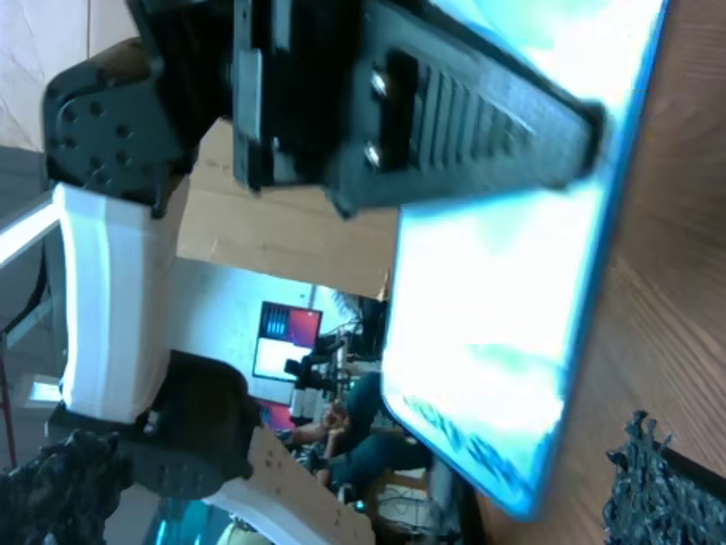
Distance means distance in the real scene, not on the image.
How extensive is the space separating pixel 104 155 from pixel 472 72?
188 mm

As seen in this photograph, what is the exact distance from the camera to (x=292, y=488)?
0.448 m

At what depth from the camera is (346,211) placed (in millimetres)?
162

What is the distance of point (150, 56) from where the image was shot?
0.230m

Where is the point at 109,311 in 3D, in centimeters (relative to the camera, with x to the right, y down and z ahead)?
(-14.9, 2.3, 30.3)

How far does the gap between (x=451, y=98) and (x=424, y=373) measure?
0.321 ft

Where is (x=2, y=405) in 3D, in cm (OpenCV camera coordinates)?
(-312.6, 115.4, 448.6)

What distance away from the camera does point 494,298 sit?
0.494 ft

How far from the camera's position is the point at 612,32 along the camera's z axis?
11.0 centimetres

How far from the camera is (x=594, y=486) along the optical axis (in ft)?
1.249

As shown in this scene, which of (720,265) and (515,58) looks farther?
(720,265)

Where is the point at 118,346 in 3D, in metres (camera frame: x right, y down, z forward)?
(-0.151, 0.046, 0.320)

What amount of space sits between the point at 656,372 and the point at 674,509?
293mm

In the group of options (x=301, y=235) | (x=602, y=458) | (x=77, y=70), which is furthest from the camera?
(x=301, y=235)

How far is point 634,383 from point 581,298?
10.69 inches

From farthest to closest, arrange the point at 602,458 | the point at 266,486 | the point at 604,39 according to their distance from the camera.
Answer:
the point at 266,486 → the point at 602,458 → the point at 604,39

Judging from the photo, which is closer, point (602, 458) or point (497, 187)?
point (497, 187)

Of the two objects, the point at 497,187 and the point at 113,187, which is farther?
the point at 113,187

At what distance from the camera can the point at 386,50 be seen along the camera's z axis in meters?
0.140

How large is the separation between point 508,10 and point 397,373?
0.131 metres

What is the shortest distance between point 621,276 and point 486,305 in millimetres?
278

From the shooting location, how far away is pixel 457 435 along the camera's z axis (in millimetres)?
173

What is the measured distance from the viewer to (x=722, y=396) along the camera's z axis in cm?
27.8
